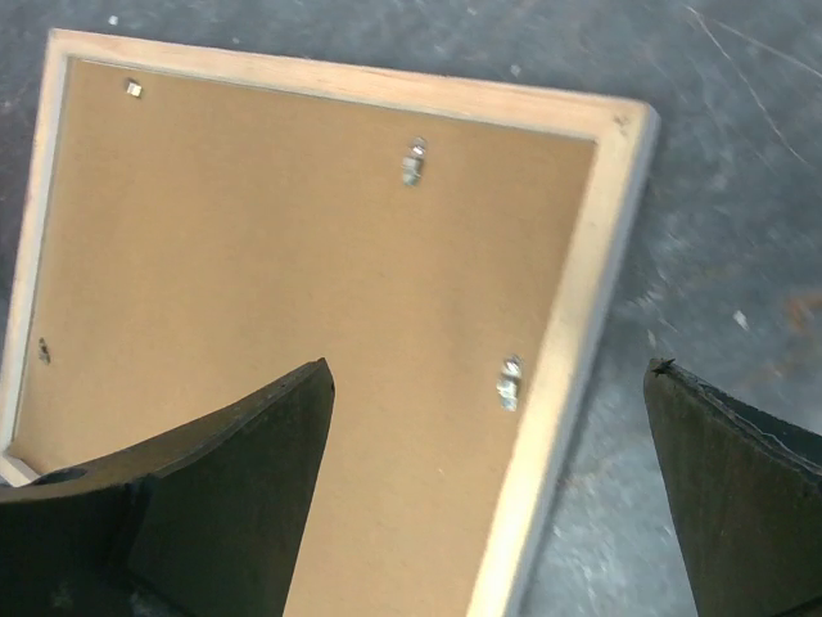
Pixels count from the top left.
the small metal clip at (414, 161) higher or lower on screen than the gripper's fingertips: higher
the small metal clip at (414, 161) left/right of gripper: left
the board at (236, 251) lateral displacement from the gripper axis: 15.0cm left
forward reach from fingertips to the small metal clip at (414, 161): 14.5cm
